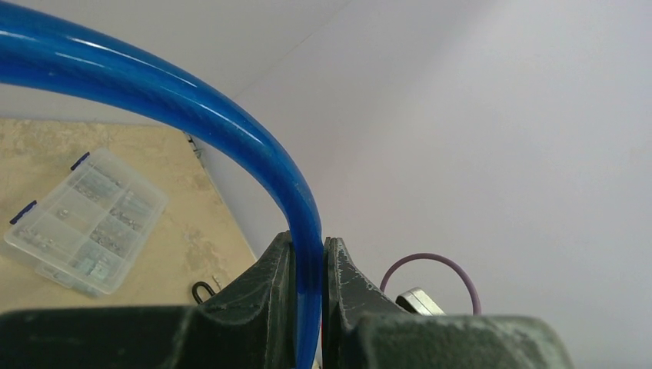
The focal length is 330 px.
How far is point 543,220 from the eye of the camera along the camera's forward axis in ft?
2.04

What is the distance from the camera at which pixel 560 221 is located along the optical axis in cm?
61.3

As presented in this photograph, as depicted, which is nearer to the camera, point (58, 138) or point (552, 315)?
point (58, 138)

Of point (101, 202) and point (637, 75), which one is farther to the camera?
point (637, 75)

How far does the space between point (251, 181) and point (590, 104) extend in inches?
27.81

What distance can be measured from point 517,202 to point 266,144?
66.5cm

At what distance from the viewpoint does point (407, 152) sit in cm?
69.1

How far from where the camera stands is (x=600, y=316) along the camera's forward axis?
1.994 ft

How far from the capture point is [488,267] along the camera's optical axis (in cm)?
66.5

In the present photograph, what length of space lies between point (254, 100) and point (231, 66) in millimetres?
128

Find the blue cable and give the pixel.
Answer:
[192, 100]

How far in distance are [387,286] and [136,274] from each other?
492mm

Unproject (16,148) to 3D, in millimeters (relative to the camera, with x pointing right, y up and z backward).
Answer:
(-435, 51, -455)

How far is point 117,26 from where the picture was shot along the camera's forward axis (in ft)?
1.41

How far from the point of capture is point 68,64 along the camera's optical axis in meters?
0.06

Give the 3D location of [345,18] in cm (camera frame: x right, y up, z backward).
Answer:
(3.2, 35.2, -69.7)

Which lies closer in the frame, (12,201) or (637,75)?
(12,201)

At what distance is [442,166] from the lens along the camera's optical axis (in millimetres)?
672
